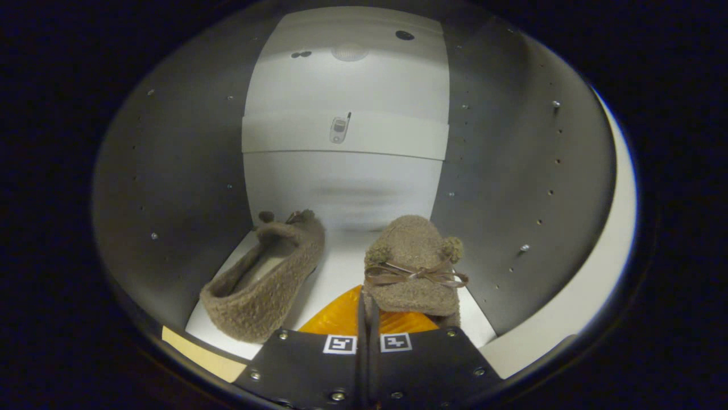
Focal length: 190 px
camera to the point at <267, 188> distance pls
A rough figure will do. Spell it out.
eleven inches

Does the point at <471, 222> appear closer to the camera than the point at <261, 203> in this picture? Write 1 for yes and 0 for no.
1

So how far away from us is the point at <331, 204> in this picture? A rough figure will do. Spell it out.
twelve inches

